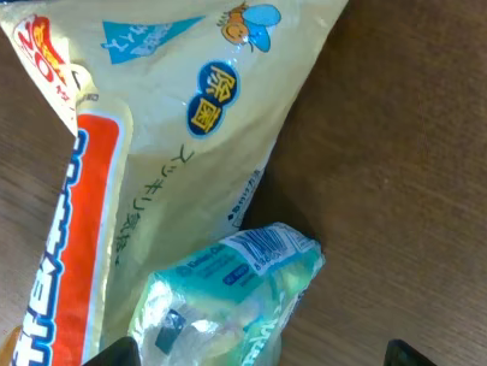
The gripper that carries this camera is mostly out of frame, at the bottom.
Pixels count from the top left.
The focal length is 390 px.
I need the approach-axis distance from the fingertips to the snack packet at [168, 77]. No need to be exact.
About 3 cm.
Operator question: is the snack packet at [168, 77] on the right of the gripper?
No.
